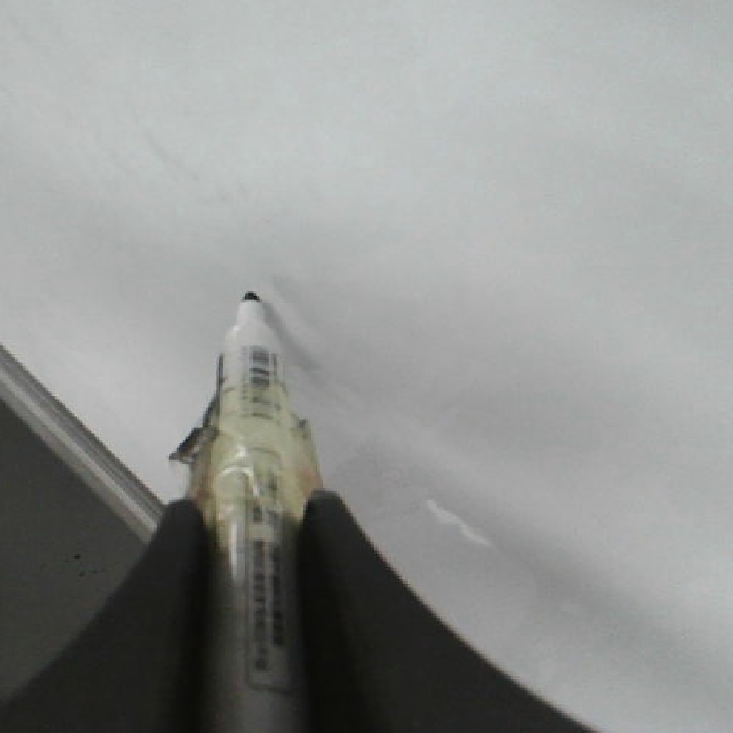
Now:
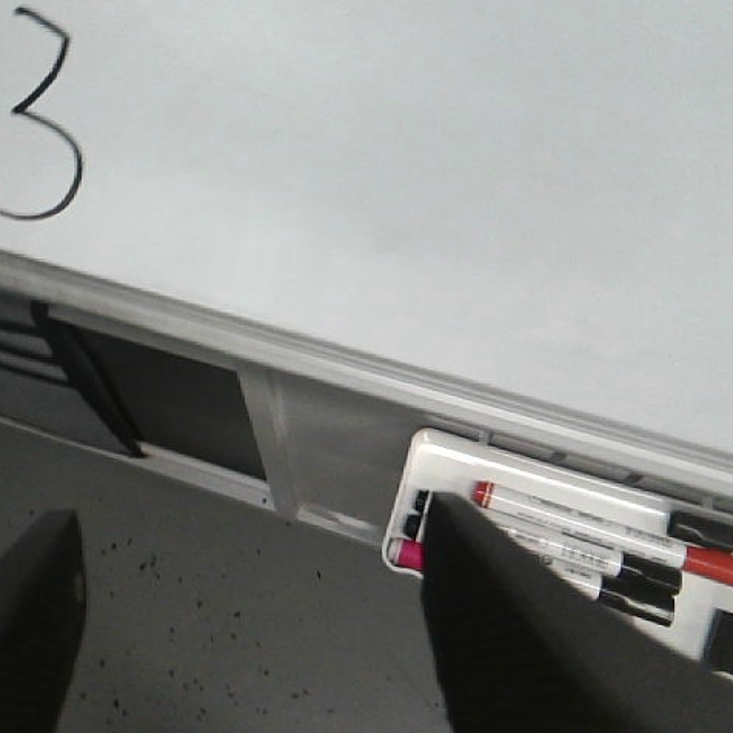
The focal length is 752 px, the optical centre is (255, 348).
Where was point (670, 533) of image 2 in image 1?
out of view
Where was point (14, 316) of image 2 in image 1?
hidden
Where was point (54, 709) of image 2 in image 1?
on the gripper
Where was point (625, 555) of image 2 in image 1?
out of view
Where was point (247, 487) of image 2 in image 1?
hidden
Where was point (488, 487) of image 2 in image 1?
out of view
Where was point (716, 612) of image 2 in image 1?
out of view
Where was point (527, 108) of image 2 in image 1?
out of view
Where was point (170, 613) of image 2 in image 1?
hidden
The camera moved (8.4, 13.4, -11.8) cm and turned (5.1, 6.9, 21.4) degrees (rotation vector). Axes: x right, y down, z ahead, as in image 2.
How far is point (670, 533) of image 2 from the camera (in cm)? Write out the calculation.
Match in image 1: out of view, so can't triangulate
Depth by eye ≈ 41.7 cm
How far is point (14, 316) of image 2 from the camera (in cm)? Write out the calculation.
Match in image 1: hidden, so can't triangulate
Depth by eye ≈ 49.8 cm
